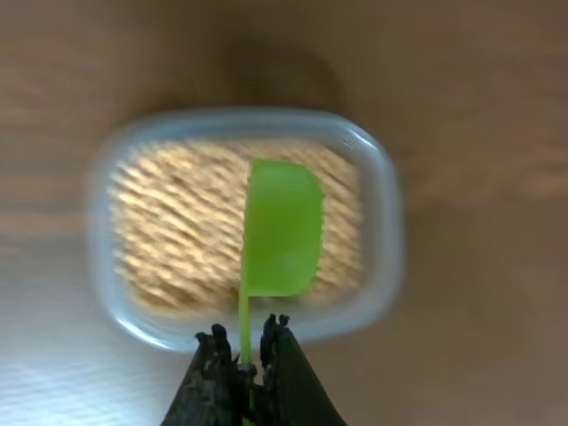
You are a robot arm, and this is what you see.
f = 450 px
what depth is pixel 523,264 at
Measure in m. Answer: I'd estimate 0.383m.
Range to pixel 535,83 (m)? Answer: Roughly 0.387m from the viewpoint.
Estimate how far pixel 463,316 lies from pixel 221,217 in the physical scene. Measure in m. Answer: Roughly 0.223m in a straight line.
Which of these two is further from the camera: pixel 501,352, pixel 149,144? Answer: Probably pixel 501,352.
